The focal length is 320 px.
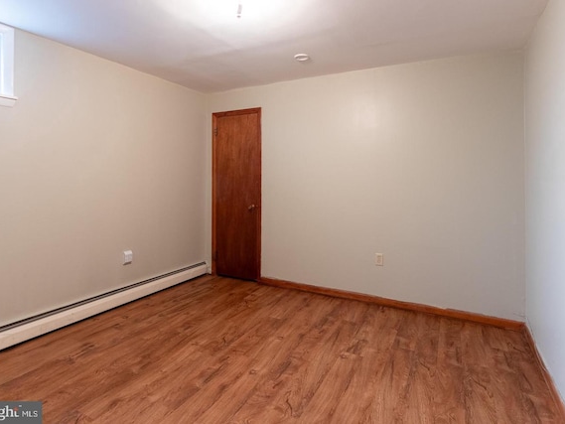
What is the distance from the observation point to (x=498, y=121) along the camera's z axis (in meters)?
2.70

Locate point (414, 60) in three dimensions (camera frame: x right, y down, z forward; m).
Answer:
(1.24, -1.42, 2.95)

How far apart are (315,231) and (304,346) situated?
1445 mm

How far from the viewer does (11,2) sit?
208 centimetres

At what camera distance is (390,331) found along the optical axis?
268 centimetres

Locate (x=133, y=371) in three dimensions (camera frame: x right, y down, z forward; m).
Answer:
(-0.97, 1.04, 2.11)

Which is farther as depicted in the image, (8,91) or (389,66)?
(389,66)

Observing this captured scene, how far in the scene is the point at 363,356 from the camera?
2.28 metres

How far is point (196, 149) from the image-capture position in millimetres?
4173

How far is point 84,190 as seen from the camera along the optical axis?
295 cm

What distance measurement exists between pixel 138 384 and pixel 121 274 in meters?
1.62

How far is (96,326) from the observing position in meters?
2.79

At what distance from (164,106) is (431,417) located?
12.3ft

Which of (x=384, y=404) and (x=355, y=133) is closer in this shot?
(x=384, y=404)

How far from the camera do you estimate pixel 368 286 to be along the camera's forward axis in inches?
132

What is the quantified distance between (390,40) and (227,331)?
2725mm

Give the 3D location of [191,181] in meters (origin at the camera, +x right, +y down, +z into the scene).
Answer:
(-1.17, -0.40, 4.13)

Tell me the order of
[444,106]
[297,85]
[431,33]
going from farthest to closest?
[297,85] → [444,106] → [431,33]

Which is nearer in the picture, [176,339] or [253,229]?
[176,339]

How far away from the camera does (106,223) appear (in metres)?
3.16

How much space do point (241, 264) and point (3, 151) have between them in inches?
101

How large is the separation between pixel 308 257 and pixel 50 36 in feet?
10.1

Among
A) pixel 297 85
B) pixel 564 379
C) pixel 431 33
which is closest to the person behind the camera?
pixel 564 379
